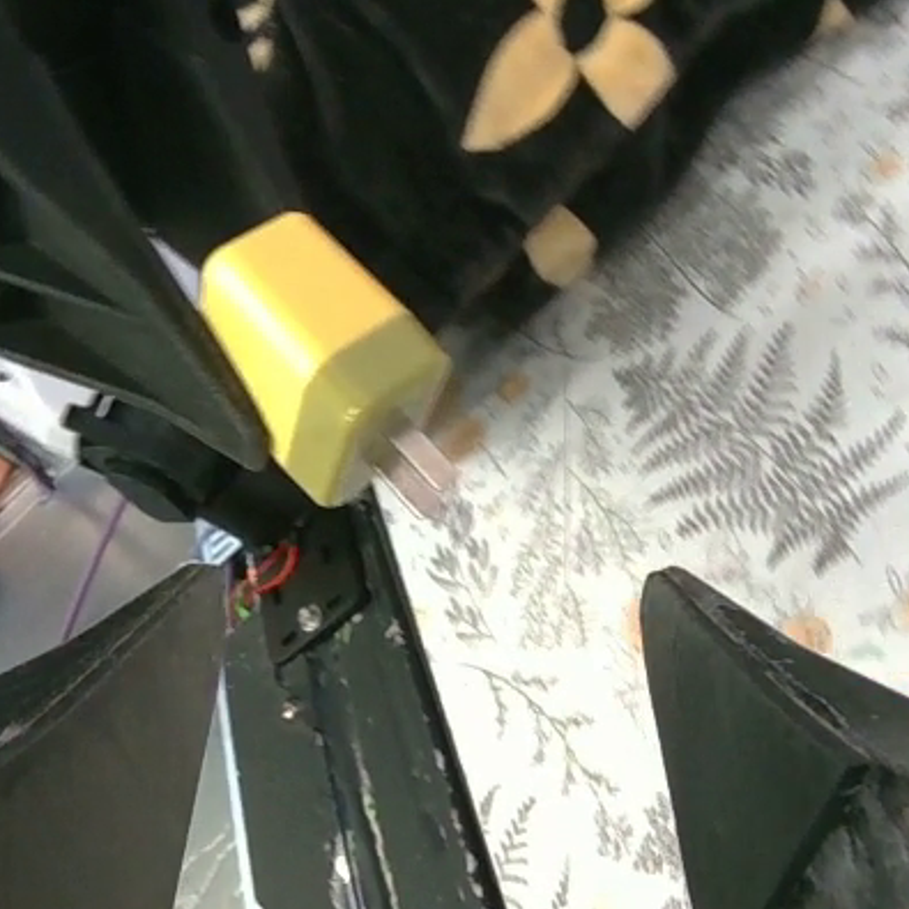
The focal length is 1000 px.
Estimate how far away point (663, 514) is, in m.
0.432
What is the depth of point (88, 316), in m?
0.215
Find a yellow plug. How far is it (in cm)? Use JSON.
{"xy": [337, 357], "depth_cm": 17.7}
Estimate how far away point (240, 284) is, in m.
0.183
